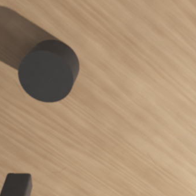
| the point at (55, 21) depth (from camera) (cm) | 22.1 |
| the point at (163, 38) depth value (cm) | 21.7 |
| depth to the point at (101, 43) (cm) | 22.5 |
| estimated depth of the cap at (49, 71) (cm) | 21.3 |
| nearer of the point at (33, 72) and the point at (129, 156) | point at (33, 72) |
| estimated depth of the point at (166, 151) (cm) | 26.0 |
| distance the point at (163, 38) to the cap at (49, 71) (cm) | 7.9 |
